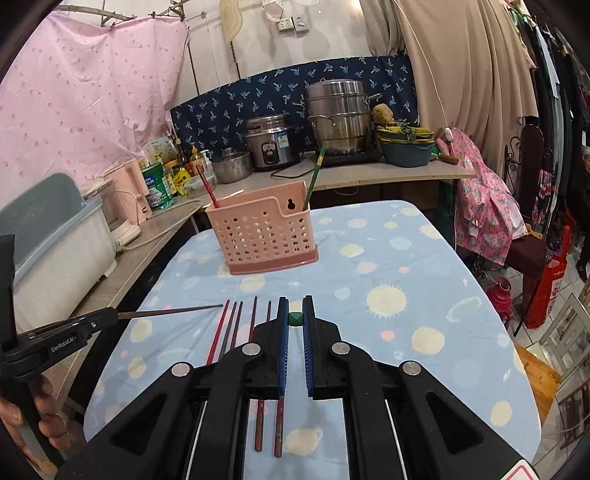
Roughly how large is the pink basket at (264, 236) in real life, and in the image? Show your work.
Actual span ≈ 18.2 cm
Opposite edges: (217, 239), (311, 221)
Apparent span = √((311 − 217)² + (239 − 221)²) = 96 px
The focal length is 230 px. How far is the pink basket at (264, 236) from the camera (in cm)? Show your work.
Distance = focal length × actual span / apparent span = 230 × 18.2 / 96 = 43.6 cm
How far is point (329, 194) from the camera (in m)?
0.783
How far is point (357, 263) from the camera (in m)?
0.412
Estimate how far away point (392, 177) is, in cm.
70.7
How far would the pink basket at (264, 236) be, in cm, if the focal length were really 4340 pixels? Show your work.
Distance = focal length × actual span / apparent span = 4340 × 18.2 / 96 = 822.8 cm
